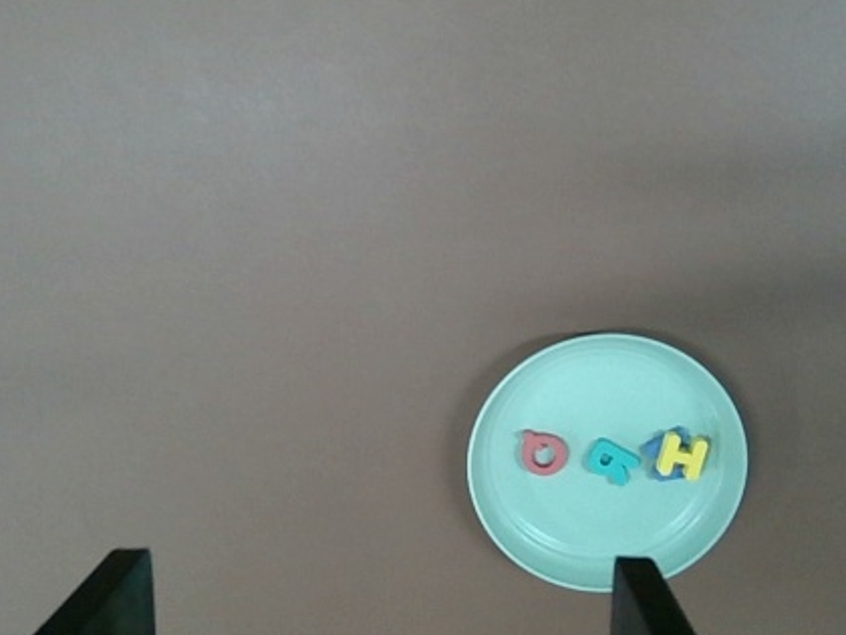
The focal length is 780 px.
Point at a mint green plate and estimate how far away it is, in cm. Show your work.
Location: (617, 388)
Edge pixels: (473, 491), (741, 428)
Size in pixels = sqrt((741 - 473)**2 + (491 - 428)**2) = 275 px
Actual size ~ 19.8 cm
Depth = focal length * actual size / size in pixels = 780 * 19.8 / 275 = 56.2 cm
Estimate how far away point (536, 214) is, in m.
0.553
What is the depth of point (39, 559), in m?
0.637
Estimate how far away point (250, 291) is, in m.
0.577
